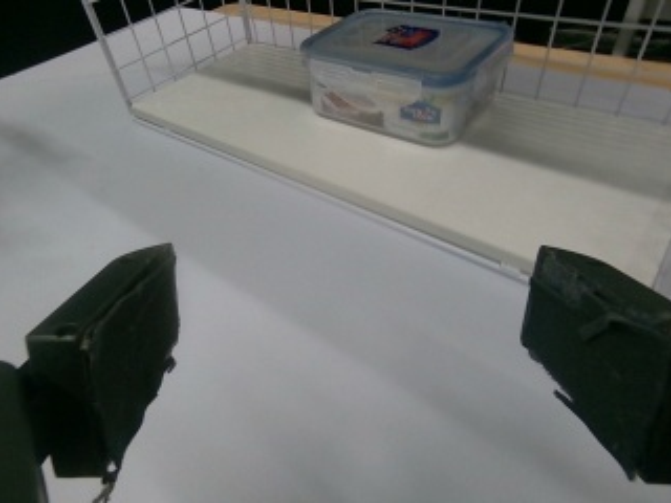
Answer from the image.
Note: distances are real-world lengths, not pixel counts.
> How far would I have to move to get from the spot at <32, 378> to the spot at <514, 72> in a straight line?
About 39.9 centimeters apart.
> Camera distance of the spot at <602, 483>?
I'd estimate 16.6 centimeters.
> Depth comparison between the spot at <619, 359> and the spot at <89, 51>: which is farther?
The spot at <89, 51> is deeper.
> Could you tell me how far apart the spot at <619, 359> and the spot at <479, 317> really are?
I get 14.9 centimeters.
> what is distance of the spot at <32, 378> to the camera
I'd say 6.2 centimeters.
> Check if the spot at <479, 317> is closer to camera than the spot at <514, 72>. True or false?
true
